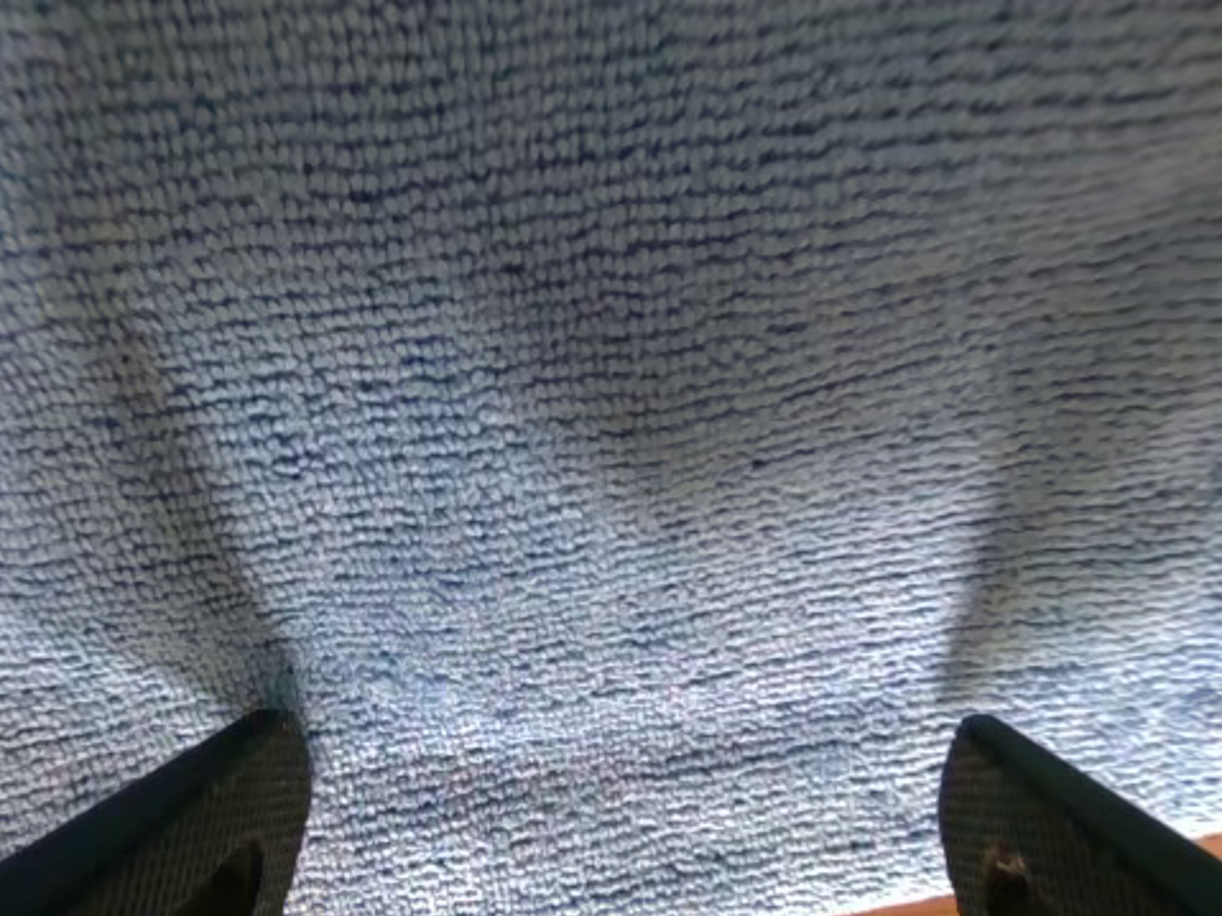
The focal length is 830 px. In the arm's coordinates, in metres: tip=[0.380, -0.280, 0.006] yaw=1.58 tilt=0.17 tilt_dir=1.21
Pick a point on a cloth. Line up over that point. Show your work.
Cloth: at (636, 396)
Spot straight below the gripper: (598, 699)
Error right in the picture ≈ 0.003 m
Error up in the picture ≈ 0.041 m
Picture right, in the arm's axes = (cos(yaw), sin(yaw)) = (cos(1.58), sin(1.58)) = (-0.009, 1.000)
Picture up, in the arm's axes = (-sin(yaw), cos(yaw)) = (-1.000, -0.009)
Move = error right · picture right + error up · picture up = 0.003 · (-0.009, 1.000) + 0.041 · (-1.000, -0.009) = (-0.041, 0.003) m
Goal = tip + move = (0.380, -0.280) + (-0.041, 0.003) = (0.339, -0.277) m
Distance to move = √((-0.041)² + 0.003²) = 0.041 m
Lined up before moving (within 0.02 m)? 0.041 ≥ 0.02, so no
